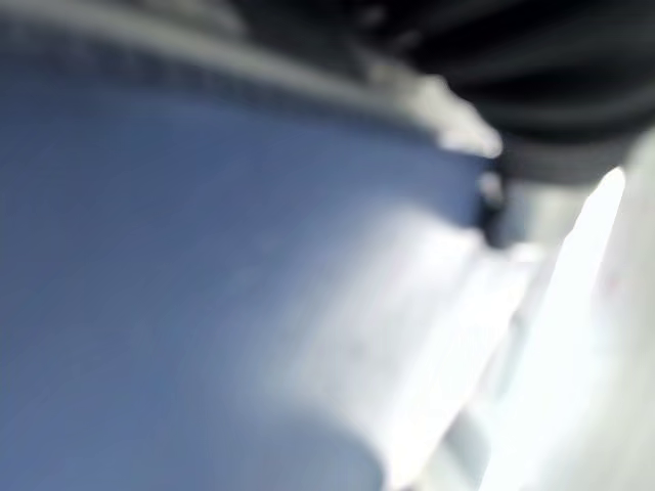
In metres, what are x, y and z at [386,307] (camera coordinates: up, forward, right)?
(-0.013, 0.097, 0.016)

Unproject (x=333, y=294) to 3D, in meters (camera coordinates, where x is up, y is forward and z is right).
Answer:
(-0.008, 0.086, 0.000)

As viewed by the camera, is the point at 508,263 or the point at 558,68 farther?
the point at 508,263

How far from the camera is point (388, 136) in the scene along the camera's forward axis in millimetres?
81

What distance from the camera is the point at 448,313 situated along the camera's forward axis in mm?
112

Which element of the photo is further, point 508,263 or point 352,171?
point 508,263

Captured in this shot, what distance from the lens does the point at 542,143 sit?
8.0cm

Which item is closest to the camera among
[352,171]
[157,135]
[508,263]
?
[157,135]

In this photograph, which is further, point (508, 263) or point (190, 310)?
point (508, 263)

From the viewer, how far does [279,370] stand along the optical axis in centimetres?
8.4

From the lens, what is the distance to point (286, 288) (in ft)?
0.257

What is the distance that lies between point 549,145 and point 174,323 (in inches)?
3.85

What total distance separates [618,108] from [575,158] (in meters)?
0.017

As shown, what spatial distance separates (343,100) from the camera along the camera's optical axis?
72 millimetres

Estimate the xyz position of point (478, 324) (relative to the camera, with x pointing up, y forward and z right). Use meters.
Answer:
(-0.023, 0.122, 0.055)

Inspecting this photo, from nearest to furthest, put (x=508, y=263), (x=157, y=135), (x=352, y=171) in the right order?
(x=157, y=135) < (x=352, y=171) < (x=508, y=263)

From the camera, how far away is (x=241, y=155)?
0.211 feet

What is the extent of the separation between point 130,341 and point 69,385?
13 millimetres

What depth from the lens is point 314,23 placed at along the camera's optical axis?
0.064 meters

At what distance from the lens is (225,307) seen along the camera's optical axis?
0.072 m

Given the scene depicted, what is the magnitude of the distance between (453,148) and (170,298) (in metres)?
0.082

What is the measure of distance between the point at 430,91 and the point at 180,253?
0.071 metres

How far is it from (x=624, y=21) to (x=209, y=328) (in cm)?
9.9
